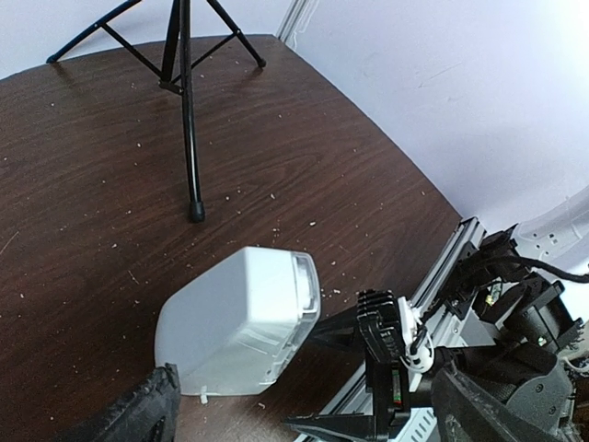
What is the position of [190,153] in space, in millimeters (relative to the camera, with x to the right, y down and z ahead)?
(-132, -89, 337)

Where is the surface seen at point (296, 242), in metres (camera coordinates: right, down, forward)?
(-0.009, 0.017, 0.412)

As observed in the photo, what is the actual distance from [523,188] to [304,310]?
2.203 ft

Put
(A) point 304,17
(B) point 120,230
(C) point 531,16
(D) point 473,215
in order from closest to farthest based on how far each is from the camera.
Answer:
(B) point 120,230 → (C) point 531,16 → (D) point 473,215 → (A) point 304,17

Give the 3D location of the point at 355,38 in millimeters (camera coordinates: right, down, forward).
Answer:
(134, -489, 679)

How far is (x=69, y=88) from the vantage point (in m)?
0.373

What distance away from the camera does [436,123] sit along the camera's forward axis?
65.4 cm

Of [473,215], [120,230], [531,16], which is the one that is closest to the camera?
[120,230]

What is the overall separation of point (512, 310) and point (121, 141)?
506 mm

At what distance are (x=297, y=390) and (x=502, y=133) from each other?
2.098ft

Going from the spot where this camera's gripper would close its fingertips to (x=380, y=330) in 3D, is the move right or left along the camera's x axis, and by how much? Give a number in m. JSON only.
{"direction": "right", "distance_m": 0.048}

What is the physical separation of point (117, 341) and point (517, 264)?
537 millimetres

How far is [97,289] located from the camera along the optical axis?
0.879ft

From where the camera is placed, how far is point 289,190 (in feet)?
1.498

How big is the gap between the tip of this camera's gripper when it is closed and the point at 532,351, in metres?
0.202

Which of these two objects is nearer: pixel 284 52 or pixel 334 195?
pixel 334 195

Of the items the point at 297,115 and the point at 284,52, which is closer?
the point at 297,115

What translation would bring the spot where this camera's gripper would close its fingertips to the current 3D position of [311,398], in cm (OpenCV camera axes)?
(0.8, 13.2, 21.3)

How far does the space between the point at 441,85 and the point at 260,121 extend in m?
0.421

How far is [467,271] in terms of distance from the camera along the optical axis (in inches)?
19.50

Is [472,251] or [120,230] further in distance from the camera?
[472,251]

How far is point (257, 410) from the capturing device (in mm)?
277

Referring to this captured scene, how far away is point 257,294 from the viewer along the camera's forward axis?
0.134m

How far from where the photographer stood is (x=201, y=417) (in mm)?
250

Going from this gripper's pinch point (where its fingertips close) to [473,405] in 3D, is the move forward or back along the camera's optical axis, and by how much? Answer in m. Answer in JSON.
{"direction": "back", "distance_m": 0.029}

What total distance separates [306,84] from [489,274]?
0.555 meters

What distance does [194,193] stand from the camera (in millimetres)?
346
